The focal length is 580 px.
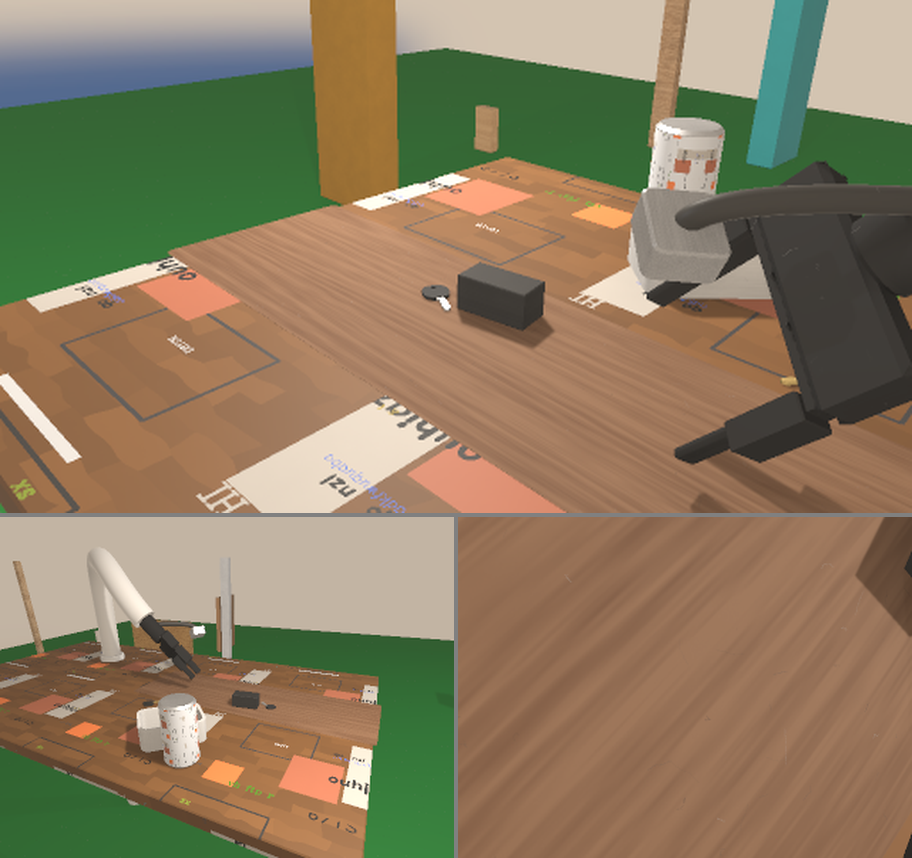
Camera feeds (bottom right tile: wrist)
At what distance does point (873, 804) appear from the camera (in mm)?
193

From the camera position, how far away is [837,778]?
0.186 m

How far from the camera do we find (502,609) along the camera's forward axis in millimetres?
139

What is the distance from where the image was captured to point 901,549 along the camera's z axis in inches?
8.19

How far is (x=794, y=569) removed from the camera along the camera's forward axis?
182mm

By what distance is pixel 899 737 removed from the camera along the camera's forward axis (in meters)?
0.201

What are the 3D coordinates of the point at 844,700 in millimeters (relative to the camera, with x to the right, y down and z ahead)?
(54, 5, 189)

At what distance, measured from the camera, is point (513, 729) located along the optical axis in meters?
0.139

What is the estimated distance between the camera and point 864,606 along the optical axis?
7.72 inches

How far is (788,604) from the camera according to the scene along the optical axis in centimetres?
18.0
